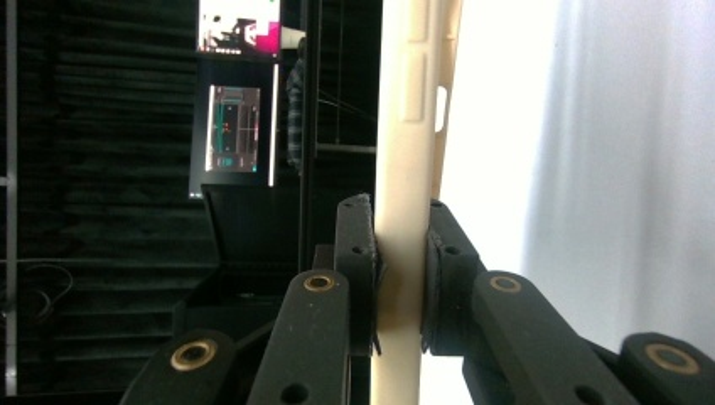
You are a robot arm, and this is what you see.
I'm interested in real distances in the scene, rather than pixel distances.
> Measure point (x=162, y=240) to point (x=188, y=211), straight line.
~0.2 m
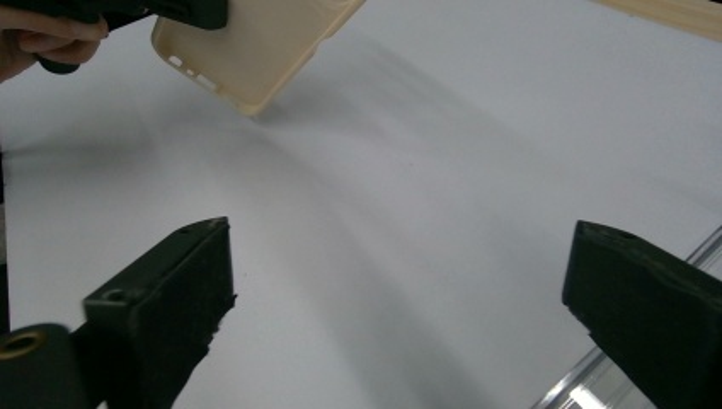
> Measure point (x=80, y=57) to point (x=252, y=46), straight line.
~0.1 m
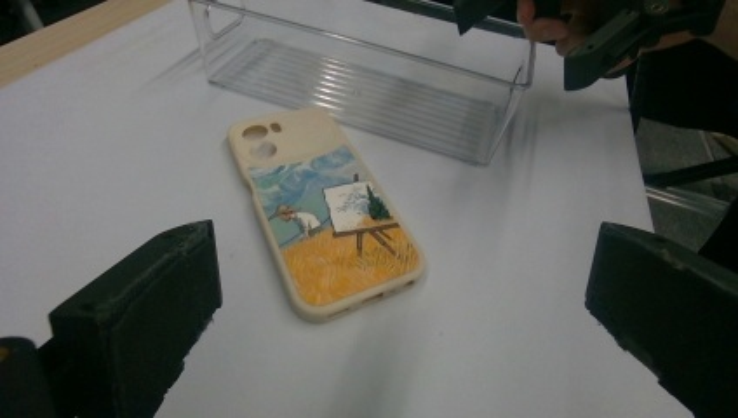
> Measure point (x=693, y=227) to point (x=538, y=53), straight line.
~1.2 m
